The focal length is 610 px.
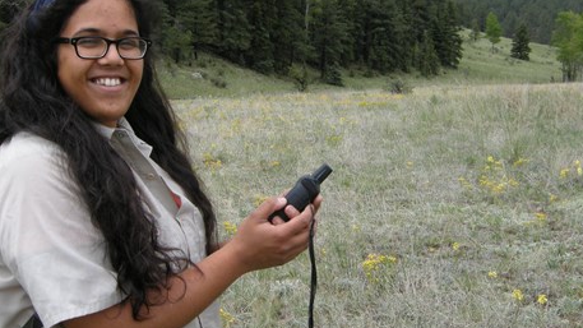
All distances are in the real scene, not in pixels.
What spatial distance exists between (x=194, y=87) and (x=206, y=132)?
2551 cm

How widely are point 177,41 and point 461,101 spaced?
2879cm

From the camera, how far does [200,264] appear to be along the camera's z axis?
1522 mm

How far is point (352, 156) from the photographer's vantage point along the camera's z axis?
24.1ft

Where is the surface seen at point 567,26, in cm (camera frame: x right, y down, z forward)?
(3139, -1570, 6930)

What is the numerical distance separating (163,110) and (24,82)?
2.18 feet

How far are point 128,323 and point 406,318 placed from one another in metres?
2.30

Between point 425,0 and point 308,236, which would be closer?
point 308,236

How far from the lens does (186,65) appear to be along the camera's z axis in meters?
39.1

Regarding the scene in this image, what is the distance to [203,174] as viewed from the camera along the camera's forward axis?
6.98 metres

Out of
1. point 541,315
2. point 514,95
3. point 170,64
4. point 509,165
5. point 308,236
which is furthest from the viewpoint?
point 170,64

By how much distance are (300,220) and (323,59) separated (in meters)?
48.4

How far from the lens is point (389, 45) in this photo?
53.9m

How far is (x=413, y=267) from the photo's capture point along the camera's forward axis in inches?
160

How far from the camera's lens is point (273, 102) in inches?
574

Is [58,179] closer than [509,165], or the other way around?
[58,179]

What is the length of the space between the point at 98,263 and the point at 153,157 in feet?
2.43

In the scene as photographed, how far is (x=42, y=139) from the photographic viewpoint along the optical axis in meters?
1.41

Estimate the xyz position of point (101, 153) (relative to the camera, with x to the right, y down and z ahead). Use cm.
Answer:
(-47, -3, 149)

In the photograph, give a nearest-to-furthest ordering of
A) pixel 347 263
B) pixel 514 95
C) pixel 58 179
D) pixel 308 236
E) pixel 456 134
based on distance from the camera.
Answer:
pixel 58 179, pixel 308 236, pixel 347 263, pixel 456 134, pixel 514 95

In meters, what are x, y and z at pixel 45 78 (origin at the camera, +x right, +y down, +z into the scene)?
(-0.64, -0.22, 1.58)

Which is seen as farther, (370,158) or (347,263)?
(370,158)

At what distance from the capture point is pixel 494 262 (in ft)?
13.7
